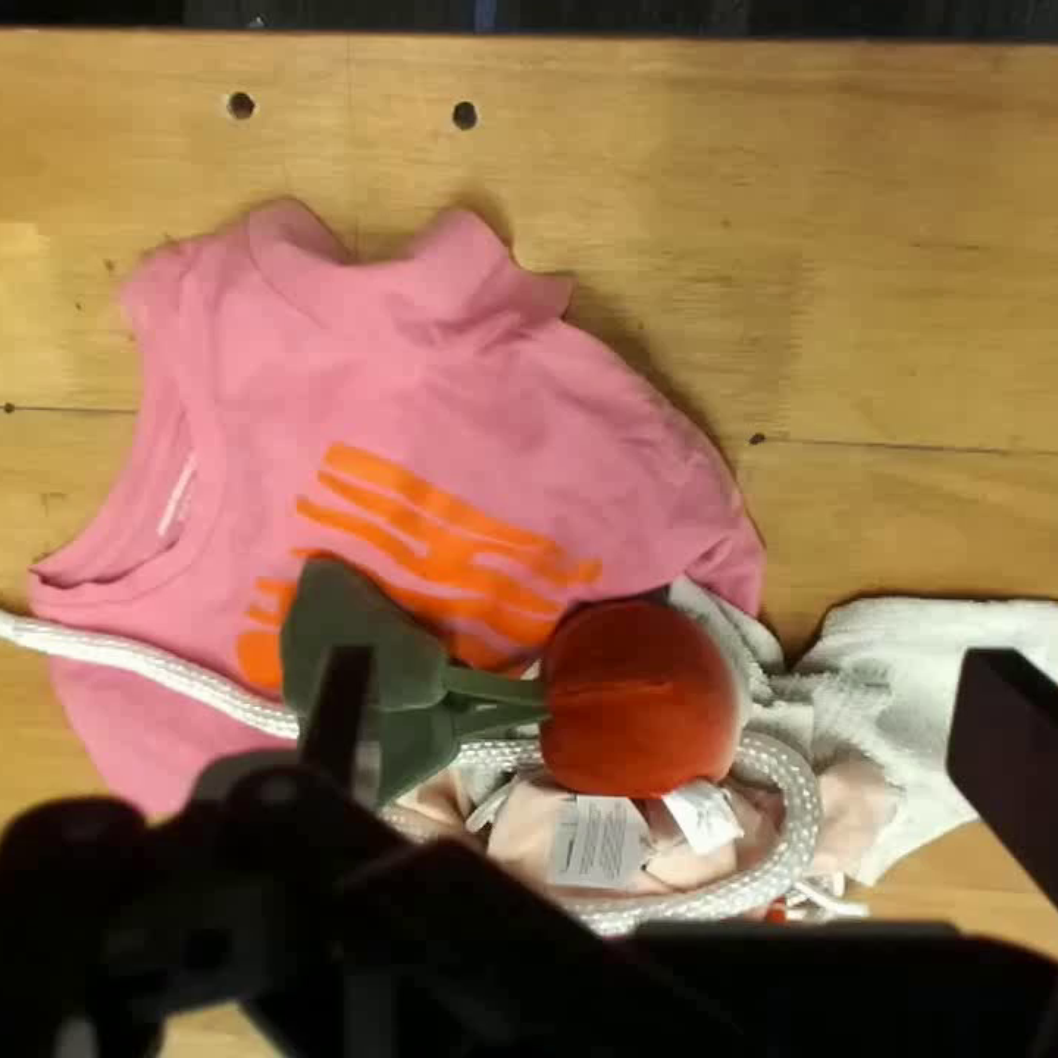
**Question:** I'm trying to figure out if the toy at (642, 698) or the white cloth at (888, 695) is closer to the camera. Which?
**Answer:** the toy

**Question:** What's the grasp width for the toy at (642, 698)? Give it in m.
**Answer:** 0.071 m

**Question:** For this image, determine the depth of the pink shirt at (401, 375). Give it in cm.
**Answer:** 39.7 cm

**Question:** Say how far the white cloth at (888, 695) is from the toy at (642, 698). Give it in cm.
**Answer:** 12.6 cm

